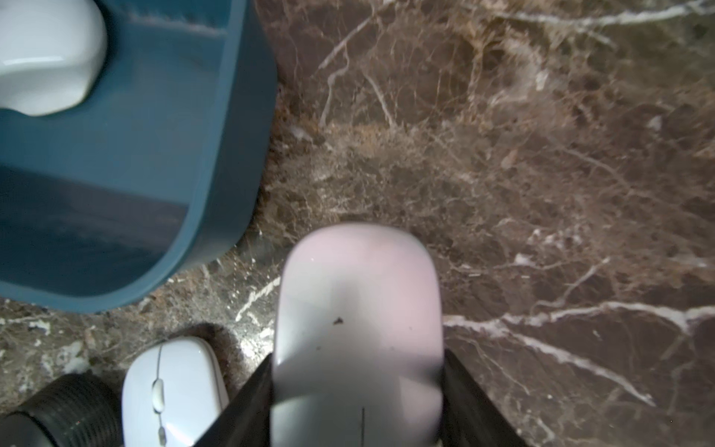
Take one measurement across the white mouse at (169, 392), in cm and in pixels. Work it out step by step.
True span ~ 5.8 cm
Endpoints: (122, 392), (226, 392)
Span in the image = 226 - 122 = 104 px
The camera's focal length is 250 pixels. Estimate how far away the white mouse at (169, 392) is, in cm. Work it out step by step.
Distance = focal length * true span / span in the image = 250 * 5.8 / 104 = 13.9 cm
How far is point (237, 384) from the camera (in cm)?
15.6
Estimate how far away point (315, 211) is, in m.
0.156
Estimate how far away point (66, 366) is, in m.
0.164
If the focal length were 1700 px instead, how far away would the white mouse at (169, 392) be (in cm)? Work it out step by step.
Distance = focal length * true span / span in the image = 1700 * 5.8 / 104 = 94.8 cm
